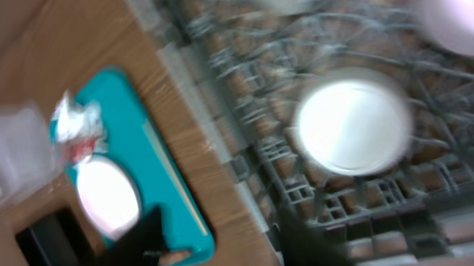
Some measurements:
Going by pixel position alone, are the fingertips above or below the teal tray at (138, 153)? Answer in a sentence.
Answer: In the image, the fingertips are below the teal tray at (138, 153).
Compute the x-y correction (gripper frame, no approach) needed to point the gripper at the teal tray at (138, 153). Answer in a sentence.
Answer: It's 16.3 cm to the left and 19.3 cm down in the gripper's frame.
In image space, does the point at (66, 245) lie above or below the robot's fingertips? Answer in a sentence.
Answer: The point at (66, 245) appears below the robot's fingertips in the 2D image.
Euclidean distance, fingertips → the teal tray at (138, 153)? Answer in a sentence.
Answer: Distance is 44.4 cm.
